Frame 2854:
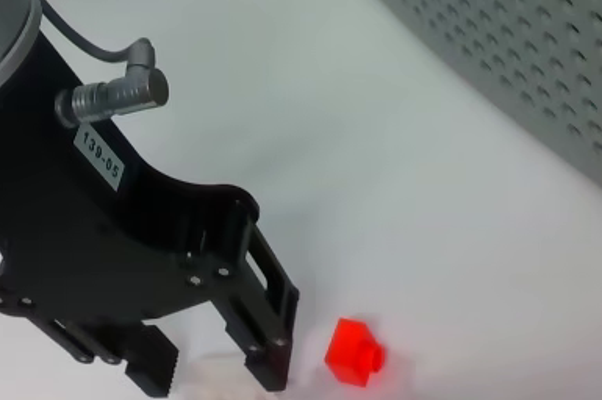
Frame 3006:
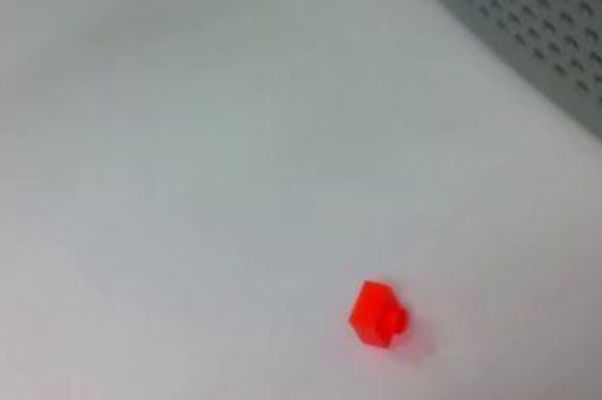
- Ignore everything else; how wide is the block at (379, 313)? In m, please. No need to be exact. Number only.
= 0.02
